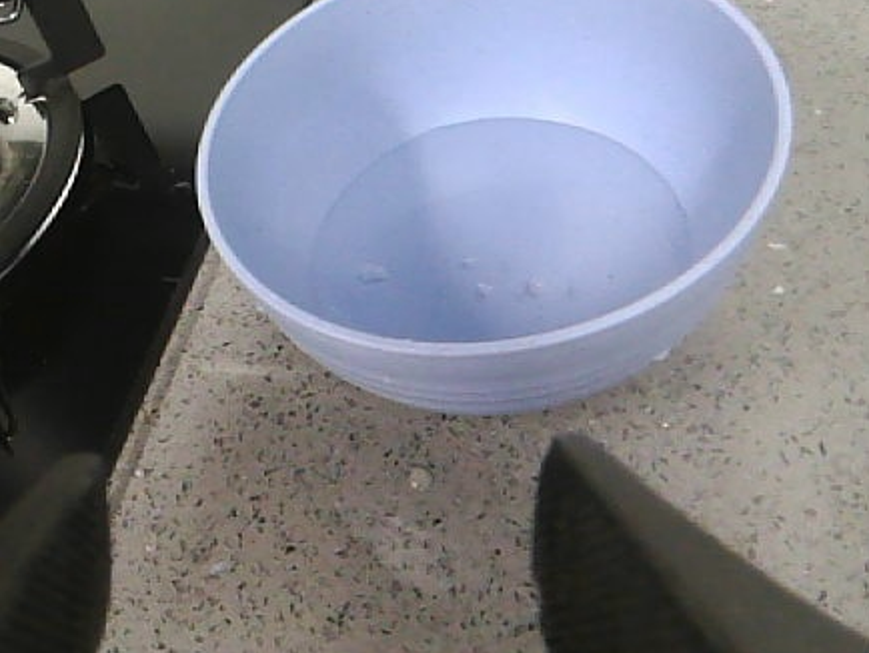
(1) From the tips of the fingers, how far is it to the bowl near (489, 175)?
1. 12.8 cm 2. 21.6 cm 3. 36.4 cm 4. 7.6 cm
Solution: 2
